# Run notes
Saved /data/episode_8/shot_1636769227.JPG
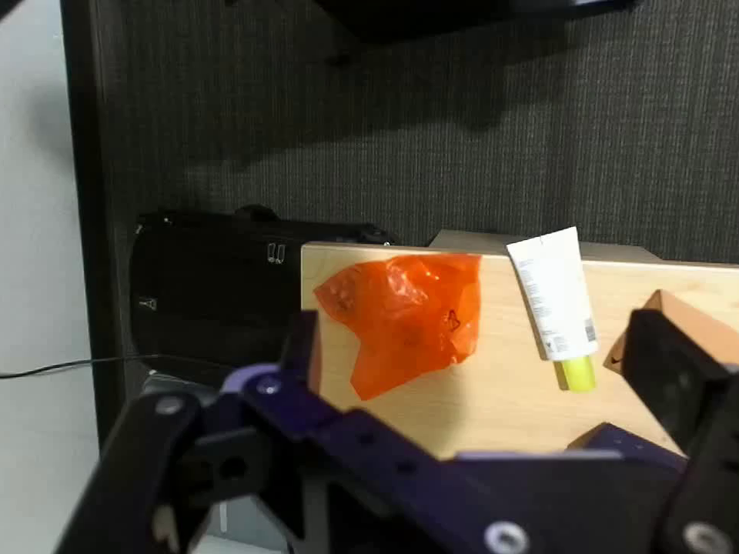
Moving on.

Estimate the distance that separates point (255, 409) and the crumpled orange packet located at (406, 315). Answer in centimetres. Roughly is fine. Roughly 36 cm in a straight line.
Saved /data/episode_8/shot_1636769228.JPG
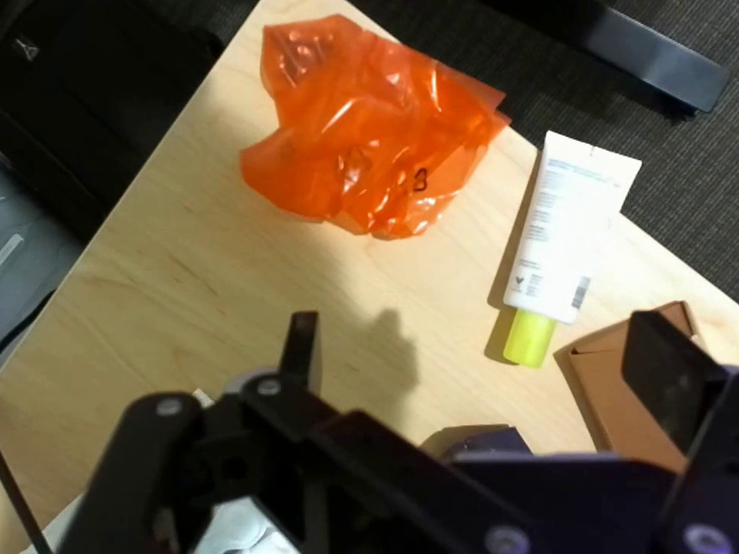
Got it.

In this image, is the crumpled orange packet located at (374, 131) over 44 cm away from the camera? no
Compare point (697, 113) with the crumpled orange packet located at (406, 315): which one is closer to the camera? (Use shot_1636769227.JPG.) That would be the crumpled orange packet located at (406, 315).
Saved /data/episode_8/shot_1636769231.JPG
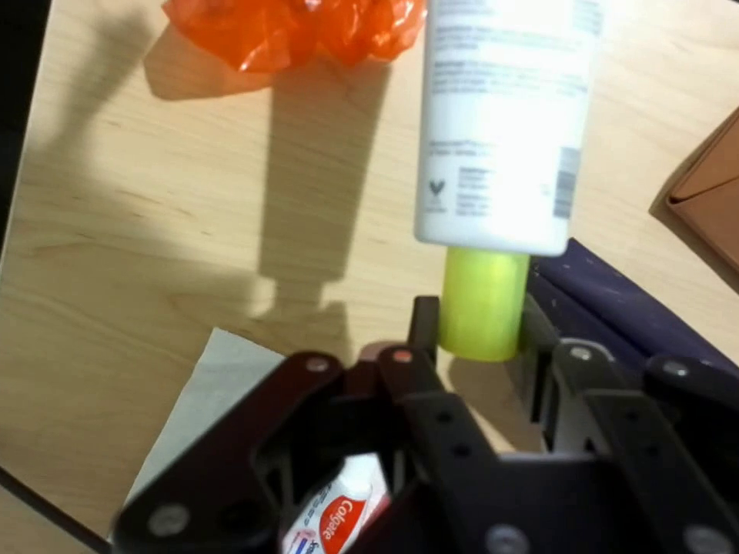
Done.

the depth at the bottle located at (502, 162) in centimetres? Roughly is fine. Looks like 14 cm.
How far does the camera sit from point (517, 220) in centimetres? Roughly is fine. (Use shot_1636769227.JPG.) Looks like 118 cm.
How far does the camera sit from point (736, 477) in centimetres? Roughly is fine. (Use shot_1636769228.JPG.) Maybe 8 cm.
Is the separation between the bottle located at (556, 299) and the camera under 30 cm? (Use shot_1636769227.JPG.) no
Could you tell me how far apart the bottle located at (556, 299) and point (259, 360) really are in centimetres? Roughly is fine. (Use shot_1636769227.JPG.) 78 cm or so.
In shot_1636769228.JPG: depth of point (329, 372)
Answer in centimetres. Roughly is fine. Point (329, 372) sits about 34 cm away.
